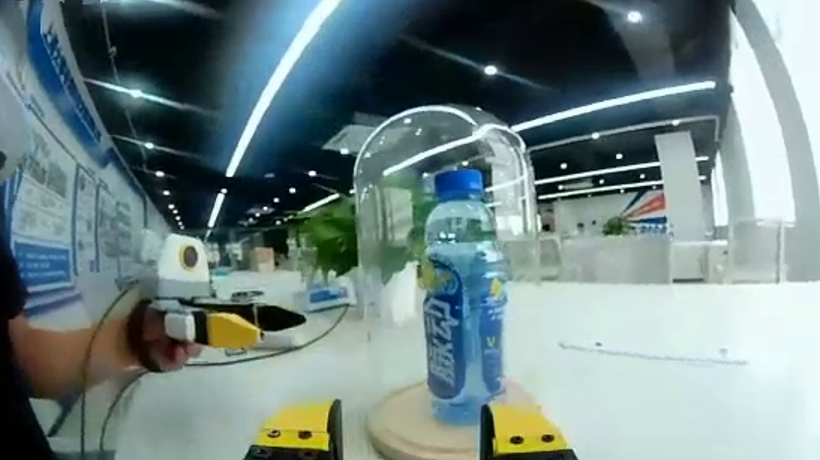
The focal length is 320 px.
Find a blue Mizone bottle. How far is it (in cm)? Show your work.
Position in the image: (465, 265)
Endpoints: (426, 296), (505, 296)
Span in the image = 505 − 426 = 79 px
Real span ≈ 6.1 cm
Distance from the camera = focal length × real span / span in the image = 320 × 6.1 / 79 = 24.7 cm
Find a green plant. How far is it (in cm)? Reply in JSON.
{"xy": [618, 227], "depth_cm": 297.7}
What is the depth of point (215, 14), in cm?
163.3
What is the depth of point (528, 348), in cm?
44.3
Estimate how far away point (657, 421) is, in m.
0.18
